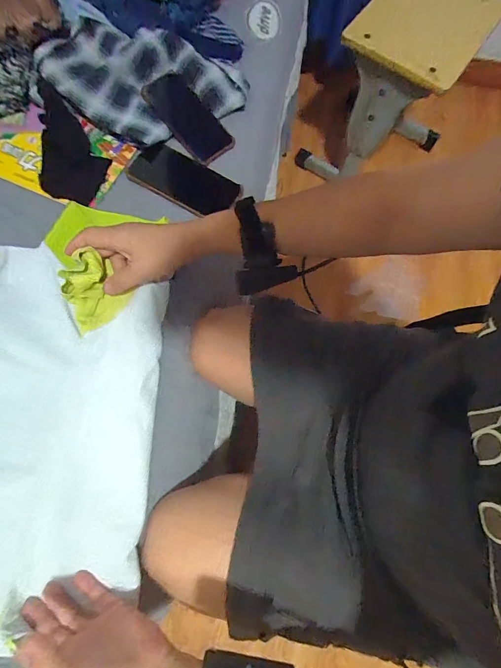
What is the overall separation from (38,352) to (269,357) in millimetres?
286

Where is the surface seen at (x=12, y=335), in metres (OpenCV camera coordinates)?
(-0.293, 0.002, 0.421)

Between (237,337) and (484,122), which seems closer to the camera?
(237,337)

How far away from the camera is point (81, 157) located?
52.5 centimetres

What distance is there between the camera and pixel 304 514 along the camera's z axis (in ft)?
1.276

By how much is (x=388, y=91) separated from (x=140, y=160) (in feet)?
1.850

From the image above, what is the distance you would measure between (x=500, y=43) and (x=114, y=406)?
1330mm

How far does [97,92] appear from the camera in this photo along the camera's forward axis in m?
0.515

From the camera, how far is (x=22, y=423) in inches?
15.88

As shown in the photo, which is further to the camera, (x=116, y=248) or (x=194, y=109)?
(x=194, y=109)

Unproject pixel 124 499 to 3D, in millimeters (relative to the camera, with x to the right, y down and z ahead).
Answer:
(-142, 185, 385)

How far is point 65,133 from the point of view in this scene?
521 millimetres

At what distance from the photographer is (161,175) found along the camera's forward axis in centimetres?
53.5

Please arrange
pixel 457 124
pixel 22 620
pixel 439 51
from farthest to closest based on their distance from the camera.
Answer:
pixel 457 124 → pixel 439 51 → pixel 22 620

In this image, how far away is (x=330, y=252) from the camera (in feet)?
1.256

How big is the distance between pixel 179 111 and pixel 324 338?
0.437 m

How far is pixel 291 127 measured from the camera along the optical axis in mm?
1179

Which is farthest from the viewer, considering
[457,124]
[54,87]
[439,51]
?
[457,124]

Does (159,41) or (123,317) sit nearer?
(123,317)

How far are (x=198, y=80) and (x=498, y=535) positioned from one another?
0.675m

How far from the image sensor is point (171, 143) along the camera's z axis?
53.1 cm

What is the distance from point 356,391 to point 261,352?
124 millimetres

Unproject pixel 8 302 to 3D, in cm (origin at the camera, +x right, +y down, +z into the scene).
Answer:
(-30.6, -3.9, 43.2)
